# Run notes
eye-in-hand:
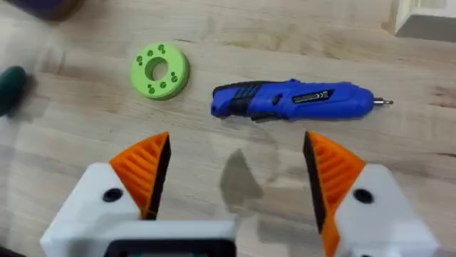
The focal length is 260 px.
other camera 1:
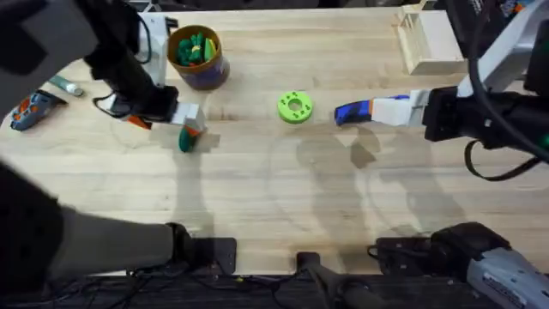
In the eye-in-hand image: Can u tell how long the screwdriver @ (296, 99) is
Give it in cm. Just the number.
20.1
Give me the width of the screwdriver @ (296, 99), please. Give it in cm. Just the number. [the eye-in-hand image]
4.5
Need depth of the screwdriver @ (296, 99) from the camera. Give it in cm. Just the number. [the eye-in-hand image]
32.0
